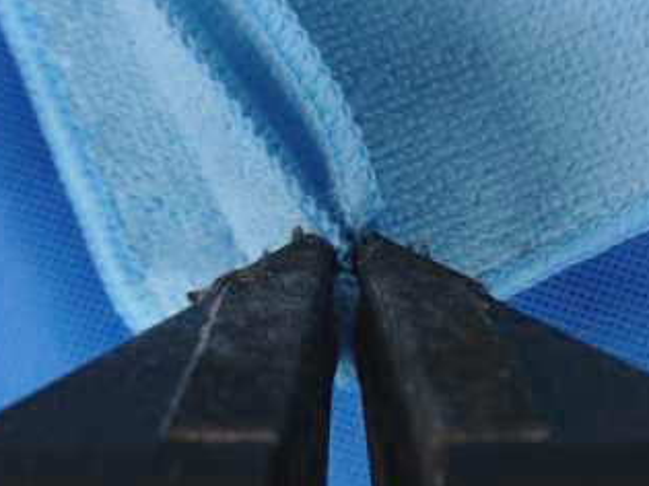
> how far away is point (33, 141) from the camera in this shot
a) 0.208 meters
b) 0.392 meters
a
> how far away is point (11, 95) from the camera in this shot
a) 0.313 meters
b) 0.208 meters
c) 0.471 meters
b
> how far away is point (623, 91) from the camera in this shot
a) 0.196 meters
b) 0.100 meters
a
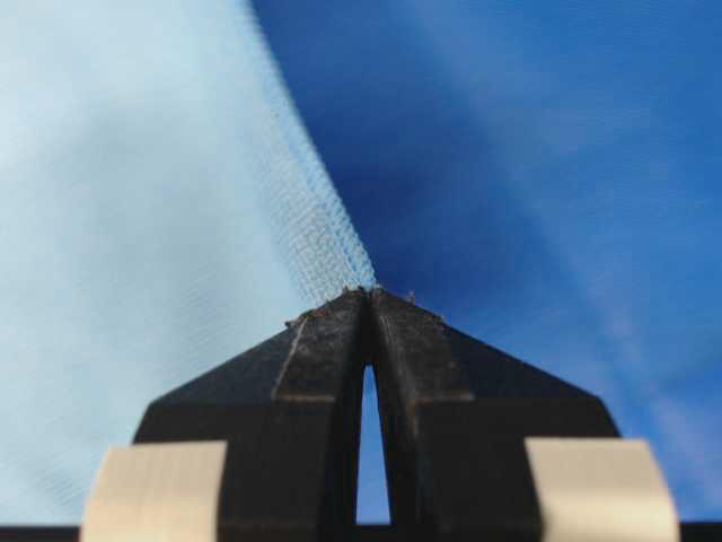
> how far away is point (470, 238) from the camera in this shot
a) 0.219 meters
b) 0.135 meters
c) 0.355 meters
a
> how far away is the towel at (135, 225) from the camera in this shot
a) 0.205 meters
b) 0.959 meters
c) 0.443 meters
a
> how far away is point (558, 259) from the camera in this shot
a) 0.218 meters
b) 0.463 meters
a
